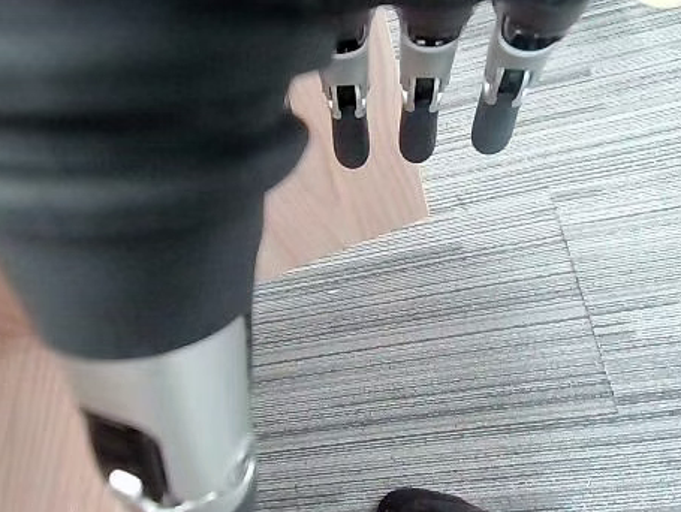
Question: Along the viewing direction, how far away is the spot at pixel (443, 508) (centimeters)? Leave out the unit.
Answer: 46.7

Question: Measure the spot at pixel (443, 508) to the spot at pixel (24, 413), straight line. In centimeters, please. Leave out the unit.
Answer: 43.2

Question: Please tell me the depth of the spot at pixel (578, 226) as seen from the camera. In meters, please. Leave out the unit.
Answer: 0.607

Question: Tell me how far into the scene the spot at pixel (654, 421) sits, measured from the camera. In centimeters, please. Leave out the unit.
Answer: 50.1

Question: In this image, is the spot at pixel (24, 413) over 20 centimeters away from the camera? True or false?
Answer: true

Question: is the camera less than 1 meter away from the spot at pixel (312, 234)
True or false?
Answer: true

